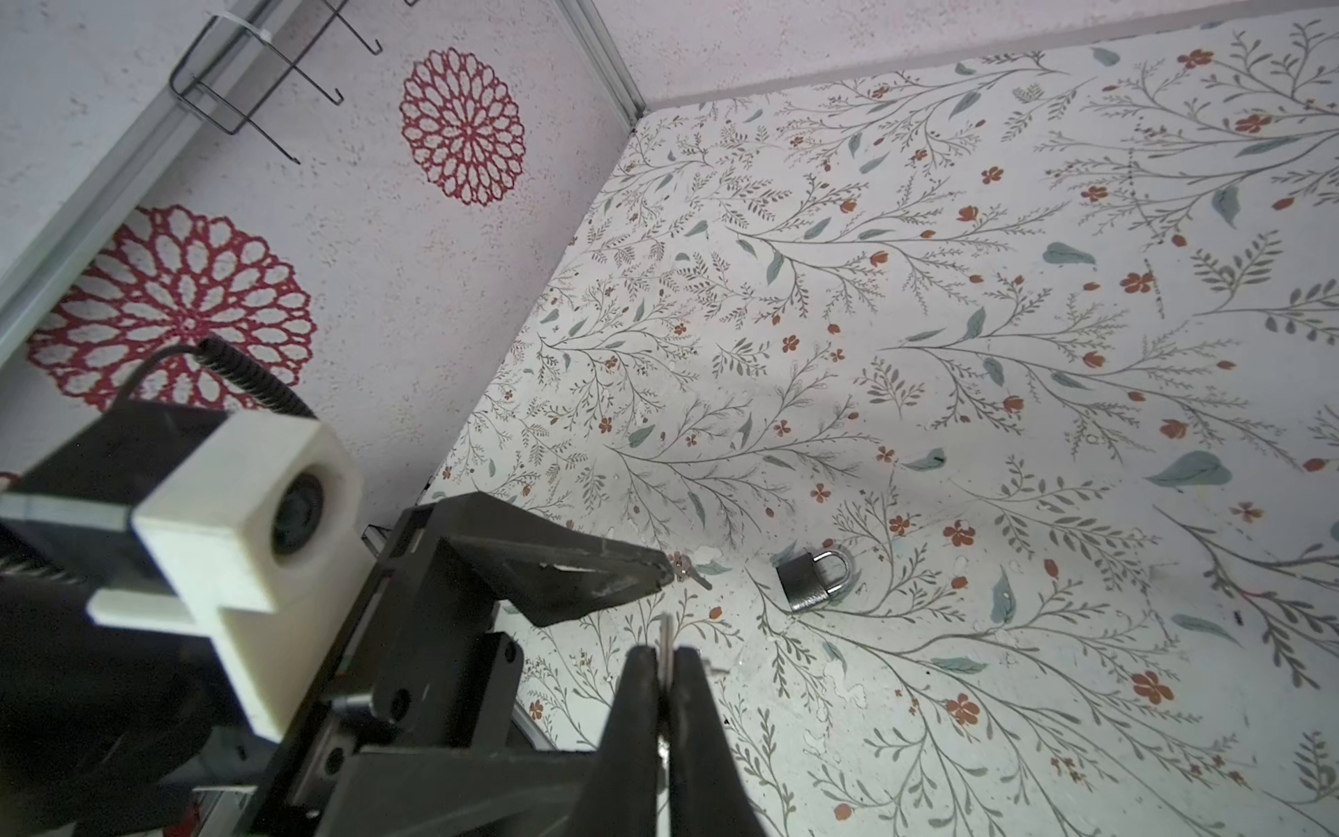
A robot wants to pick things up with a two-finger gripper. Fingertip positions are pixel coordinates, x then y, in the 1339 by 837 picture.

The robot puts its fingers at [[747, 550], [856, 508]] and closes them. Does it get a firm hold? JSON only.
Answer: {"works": false, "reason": "misses"}

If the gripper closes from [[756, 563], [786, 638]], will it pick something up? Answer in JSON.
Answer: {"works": false, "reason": "misses"}

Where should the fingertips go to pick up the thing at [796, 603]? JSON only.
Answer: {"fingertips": [[803, 541], [836, 617]]}

